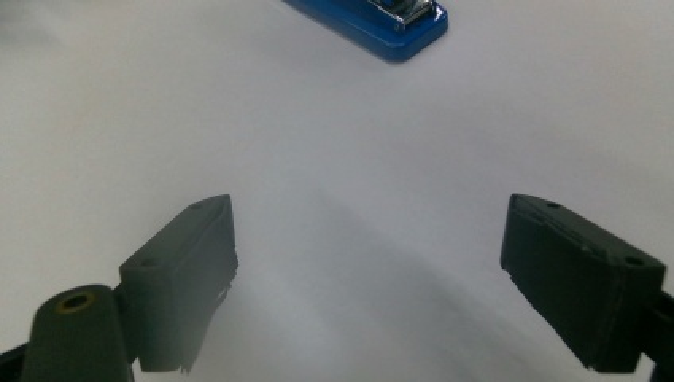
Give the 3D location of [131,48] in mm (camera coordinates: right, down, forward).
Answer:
(-139, -96, 232)

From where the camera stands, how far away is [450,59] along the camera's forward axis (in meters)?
0.20

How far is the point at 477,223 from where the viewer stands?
0.15 m

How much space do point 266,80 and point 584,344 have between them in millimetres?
188

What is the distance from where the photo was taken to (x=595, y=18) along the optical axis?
200 millimetres

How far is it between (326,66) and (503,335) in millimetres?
162

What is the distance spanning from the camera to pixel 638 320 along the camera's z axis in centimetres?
6.4

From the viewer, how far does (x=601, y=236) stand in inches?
2.79

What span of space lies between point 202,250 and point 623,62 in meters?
0.23

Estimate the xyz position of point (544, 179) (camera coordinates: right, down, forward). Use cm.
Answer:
(9.3, -0.5, 15.3)

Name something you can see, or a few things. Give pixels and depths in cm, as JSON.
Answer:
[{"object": "stapler", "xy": [374, 24], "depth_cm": 19.8}]

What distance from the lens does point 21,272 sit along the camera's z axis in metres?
0.16

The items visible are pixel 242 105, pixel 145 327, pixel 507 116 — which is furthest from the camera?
pixel 242 105

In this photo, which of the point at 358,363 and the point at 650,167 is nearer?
the point at 358,363

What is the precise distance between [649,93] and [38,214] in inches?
12.23

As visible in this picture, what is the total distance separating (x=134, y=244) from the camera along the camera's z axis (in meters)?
0.16

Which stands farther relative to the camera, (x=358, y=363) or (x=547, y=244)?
(x=358, y=363)

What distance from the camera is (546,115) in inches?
6.69
